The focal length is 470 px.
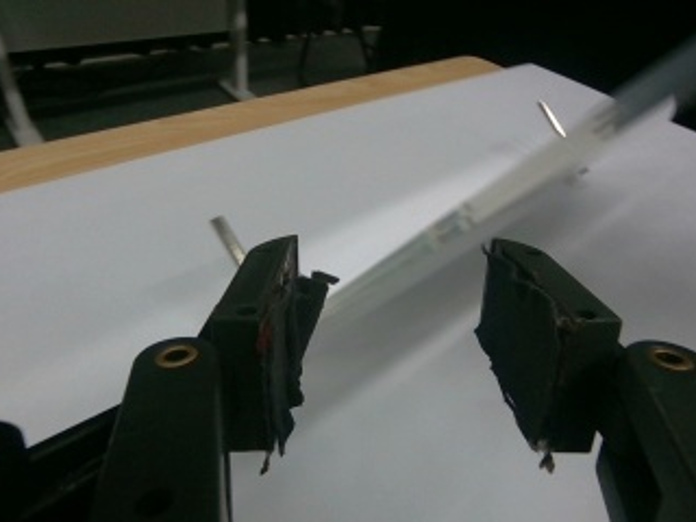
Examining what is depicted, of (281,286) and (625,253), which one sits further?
(625,253)

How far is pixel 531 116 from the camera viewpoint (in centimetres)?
50.2

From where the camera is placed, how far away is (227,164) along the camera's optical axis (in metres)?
0.35

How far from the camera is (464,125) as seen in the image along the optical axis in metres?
0.46

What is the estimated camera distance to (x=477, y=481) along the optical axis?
0.643ft

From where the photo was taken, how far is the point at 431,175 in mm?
381

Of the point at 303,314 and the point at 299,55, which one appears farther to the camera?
the point at 299,55

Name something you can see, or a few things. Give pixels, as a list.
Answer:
- bar [496, 196]

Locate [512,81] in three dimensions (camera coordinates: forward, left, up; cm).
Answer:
(57.8, -20.2, 22.1)

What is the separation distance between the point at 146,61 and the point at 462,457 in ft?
7.52

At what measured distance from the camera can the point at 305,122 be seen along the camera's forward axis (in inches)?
16.59

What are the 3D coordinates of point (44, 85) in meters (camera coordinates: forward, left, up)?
(1.760, 1.136, 0.656)

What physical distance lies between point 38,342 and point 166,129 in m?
0.25

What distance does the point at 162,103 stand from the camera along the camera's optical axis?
179.6 centimetres

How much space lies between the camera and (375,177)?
1.201 feet

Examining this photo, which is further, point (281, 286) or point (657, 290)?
point (657, 290)

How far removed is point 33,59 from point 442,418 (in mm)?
2132

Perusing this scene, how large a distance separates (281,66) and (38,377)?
88.46 inches
